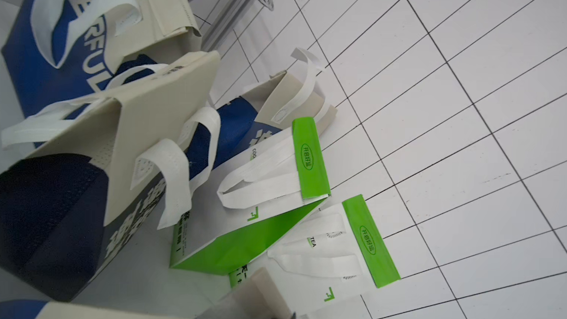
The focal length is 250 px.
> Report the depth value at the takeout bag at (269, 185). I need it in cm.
Close to 29.2 cm.
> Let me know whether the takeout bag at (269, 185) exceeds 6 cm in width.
Yep
